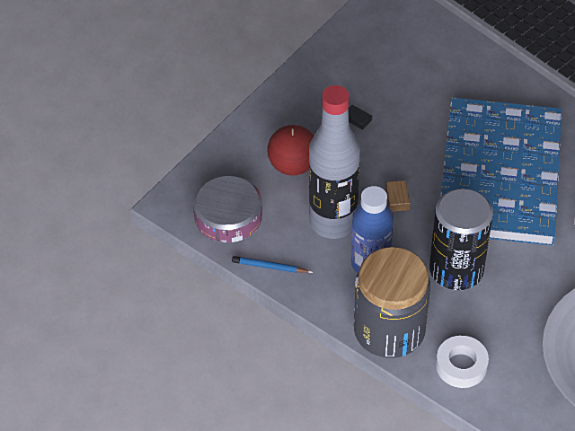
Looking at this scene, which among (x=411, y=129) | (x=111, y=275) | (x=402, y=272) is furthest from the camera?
(x=111, y=275)

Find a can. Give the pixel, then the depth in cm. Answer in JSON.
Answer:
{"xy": [460, 239], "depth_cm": 170.6}

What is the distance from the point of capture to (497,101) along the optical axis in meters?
1.977

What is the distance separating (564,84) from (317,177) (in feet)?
1.371

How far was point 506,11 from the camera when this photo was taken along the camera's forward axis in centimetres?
205.4

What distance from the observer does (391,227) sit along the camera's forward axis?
1747mm

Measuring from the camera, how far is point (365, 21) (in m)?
2.069

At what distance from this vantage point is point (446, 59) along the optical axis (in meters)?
2.023

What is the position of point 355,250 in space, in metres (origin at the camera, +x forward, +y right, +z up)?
(1.780, 0.081, -0.042)

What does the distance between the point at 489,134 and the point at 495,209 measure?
0.123m

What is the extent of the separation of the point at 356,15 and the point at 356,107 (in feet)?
0.596

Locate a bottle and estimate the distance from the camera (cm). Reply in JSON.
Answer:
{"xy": [370, 225], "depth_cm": 173.0}

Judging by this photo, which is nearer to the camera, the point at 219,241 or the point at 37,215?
the point at 219,241

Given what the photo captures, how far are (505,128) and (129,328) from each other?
36.57 inches

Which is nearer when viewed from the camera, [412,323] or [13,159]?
[412,323]

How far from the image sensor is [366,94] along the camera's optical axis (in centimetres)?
198.6

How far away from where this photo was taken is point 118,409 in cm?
249.9

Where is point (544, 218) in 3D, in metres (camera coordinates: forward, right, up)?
(1.832, 0.315, -0.004)

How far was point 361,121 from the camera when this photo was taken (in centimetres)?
194.2
